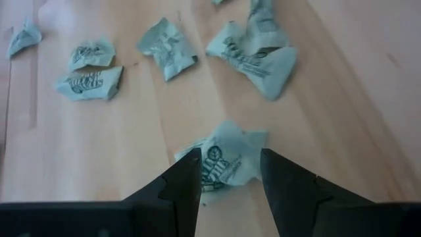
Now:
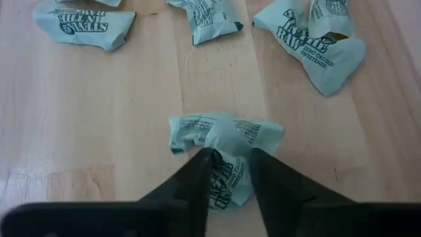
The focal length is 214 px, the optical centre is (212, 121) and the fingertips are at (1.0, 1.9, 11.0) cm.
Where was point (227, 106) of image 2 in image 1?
[195, 124]
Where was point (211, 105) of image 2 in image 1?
[184, 125]
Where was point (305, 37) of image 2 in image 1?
[242, 56]
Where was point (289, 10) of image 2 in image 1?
[227, 38]
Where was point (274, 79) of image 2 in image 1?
[229, 95]
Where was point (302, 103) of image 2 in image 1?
[254, 109]
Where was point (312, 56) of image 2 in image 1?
[250, 71]
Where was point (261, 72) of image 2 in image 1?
[218, 91]
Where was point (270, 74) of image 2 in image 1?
[225, 91]
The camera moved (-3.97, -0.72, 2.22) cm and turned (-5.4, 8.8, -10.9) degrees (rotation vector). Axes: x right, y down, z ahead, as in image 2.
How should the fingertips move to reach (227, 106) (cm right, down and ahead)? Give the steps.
In image 1: (195, 124)
Lens distortion: small
With the camera's turn undone = (195, 124) rotated by (5.4, -8.8, 10.9) degrees = (163, 97)
Parallax in x = 163 - 227 = -64 px
Pixels from centre = 163 - 212 = -49 px
Depth = (focal length * move right - pixels from centre * move ahead) / parallax = (214 * (-3.97) - (-49) * 2.22) / (-64) = (-849.58 - (-108.78)) / (-64) = -740.8 / (-64) = 11.6 cm
Right of the camera = (x - centre x) * depth / focal length = (227 - 212) * 11.6 / 214 = 0.8 cm
Down from the camera = (y - centre y) * depth / focal length = (106 - 121) * 11.6 / 214 = -0.8 cm
From the fingertips = (right, down, depth) - fingertips = (0.8, -0.8, 11.6) - (1.0, 1.9, 11.0) = (-0.2, -2.7, 0.6) cm
Between the fingers? no
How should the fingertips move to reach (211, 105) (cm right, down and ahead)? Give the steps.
In image 1: (184, 125)
Lens distortion: small
With the camera's turn undone = (184, 125) rotated by (5.4, -8.8, 10.9) degrees = (151, 96)
Parallax in x = 151 - 211 = -60 px
Pixels from centre = 151 - 212 = -61 px
Depth = (focal length * move right - pixels from centre * move ahead) / parallax = (214 * (-3.97) - (-61) * 2.22) / (-60) = (-849.58 - (-135.42)) / (-60) = -714.16 / (-60) = 11.9 cm
Right of the camera = (x - centre x) * depth / focal length = (211 - 212) * 11.9 / 214 = -0.1 cm
Down from the camera = (y - centre y) * depth / focal length = (105 - 121) * 11.9 / 214 = -0.9 cm
From the fingertips = (right, down, depth) - fingertips = (-0.1, -0.9, 11.9) - (1.0, 1.9, 11.0) = (-1.1, -2.8, 0.9) cm
Between the fingers? no
